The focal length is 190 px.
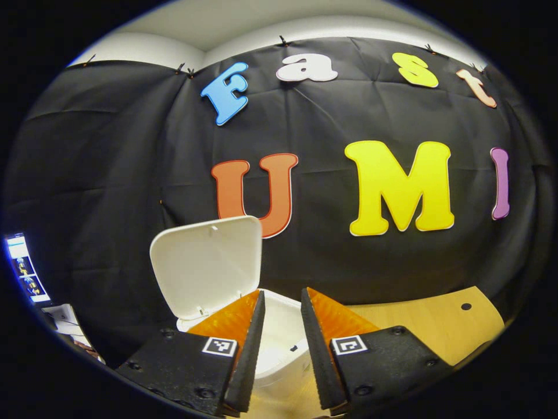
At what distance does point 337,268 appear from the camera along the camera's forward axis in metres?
0.503

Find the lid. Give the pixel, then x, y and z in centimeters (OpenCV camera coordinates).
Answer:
(206, 265), at (-10.8, 9.2, 24.7)

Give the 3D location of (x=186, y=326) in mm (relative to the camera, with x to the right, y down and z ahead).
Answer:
(-143, 199, 202)

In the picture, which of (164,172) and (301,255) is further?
(164,172)

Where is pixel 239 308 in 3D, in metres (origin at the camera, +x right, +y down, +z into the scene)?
(-0.029, 0.080, 0.114)

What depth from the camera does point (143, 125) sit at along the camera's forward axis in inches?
23.45

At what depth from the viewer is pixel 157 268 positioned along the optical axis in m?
0.191

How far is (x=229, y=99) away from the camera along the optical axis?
2.012ft

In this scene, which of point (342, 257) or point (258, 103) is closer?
point (342, 257)

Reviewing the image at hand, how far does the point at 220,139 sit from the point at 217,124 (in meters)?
0.082

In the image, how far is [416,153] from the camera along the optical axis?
15.39 inches

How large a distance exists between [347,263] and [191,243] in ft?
1.414

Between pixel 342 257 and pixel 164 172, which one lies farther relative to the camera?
pixel 164 172

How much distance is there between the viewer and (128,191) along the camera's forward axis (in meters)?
0.573

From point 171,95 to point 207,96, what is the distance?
0.854ft

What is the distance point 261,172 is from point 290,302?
17.14 inches

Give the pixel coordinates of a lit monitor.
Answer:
(22, 267)

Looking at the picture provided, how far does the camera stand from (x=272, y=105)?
56.3 cm

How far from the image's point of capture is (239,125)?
0.606 m
